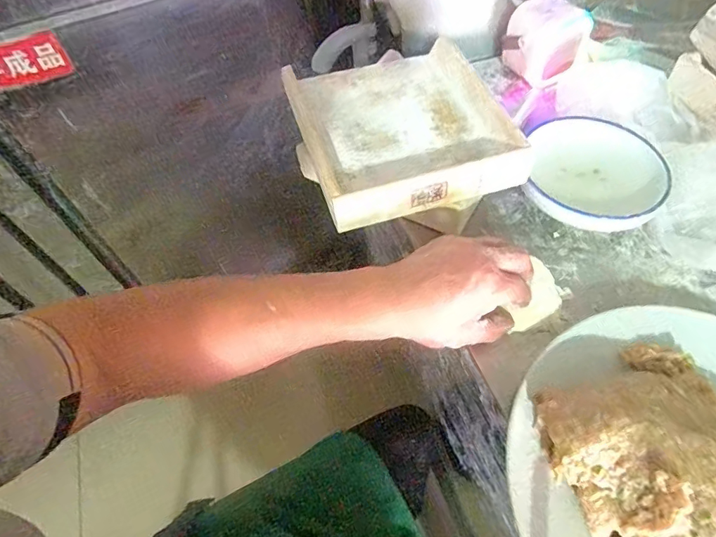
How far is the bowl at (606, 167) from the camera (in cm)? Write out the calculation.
Endpoints: (522, 186), (672, 186)
True size ≈ 16.7 cm
Apparent size = 672 − 522 = 150 px
Focal length ≈ 460 px
Depth = focal length × true size ÷ apparent size = 460 × 16.7 ÷ 150 = 51.2 cm
